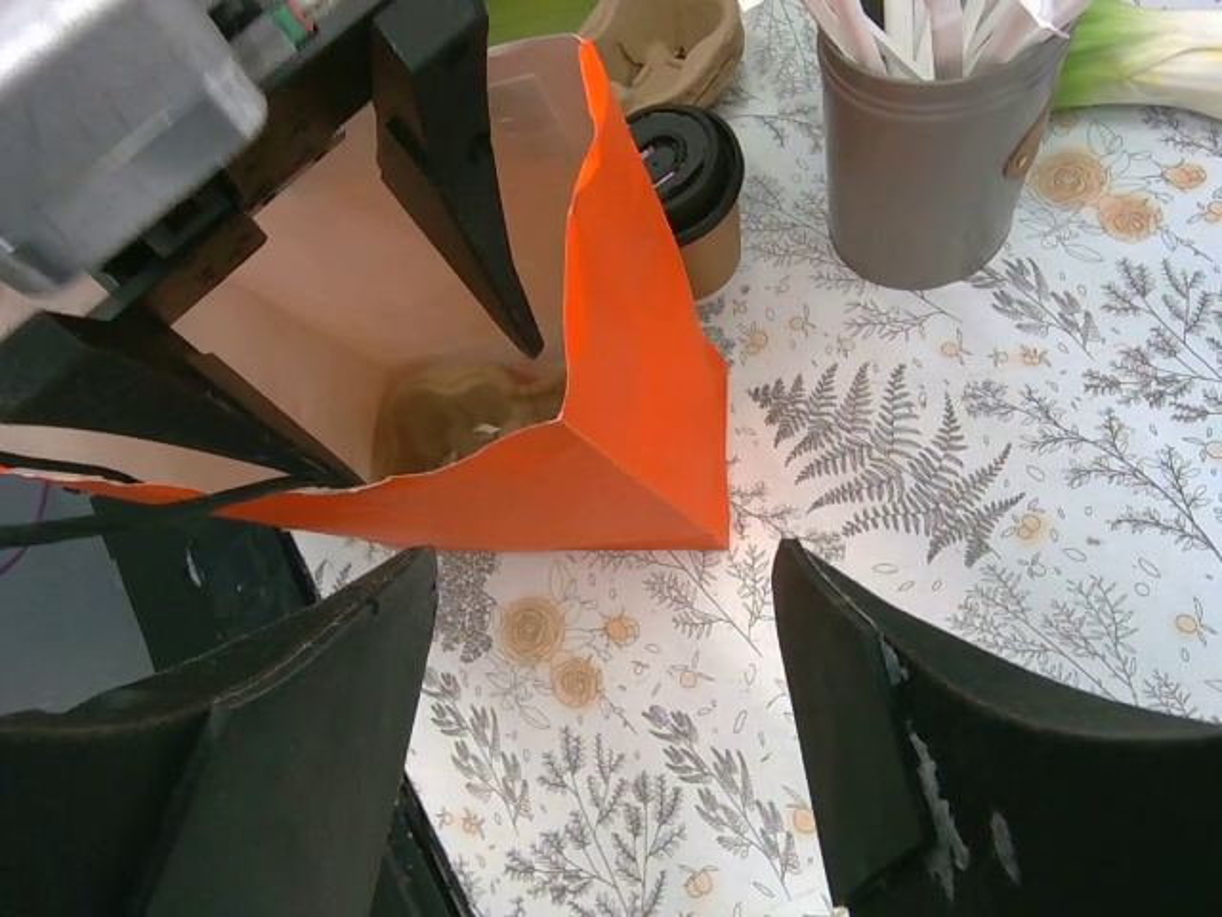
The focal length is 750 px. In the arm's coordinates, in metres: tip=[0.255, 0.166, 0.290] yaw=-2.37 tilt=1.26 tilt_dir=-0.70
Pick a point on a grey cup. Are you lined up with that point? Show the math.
Grey cup: pixel (927, 157)
Where the gripper would land if lowered vertically: (758, 687)
Gap right in the image: about 0.105 m
Gap up in the image: about 0.221 m
Image right, in the arm's axes = (cos(yaw), sin(yaw)) = (cos(-2.37), sin(-2.37)) = (-0.717, -0.697)
Image up, in the arm's axes = (-sin(yaw), cos(yaw)) = (0.697, -0.717)
Move = gap right * image right + gap up * image up = 0.105 * (-0.717, -0.697) + 0.221 * (0.697, -0.717) = (0.079, -0.232) m
Goal = tip + move = (0.255, 0.166) + (0.079, -0.232) = (0.334, -0.066) m
Distance to move = sqrt(0.079^2 + (-0.232)^2) = 0.245 m
Lined up (within 0.02 m)? 0.245 >= 0.02, so no
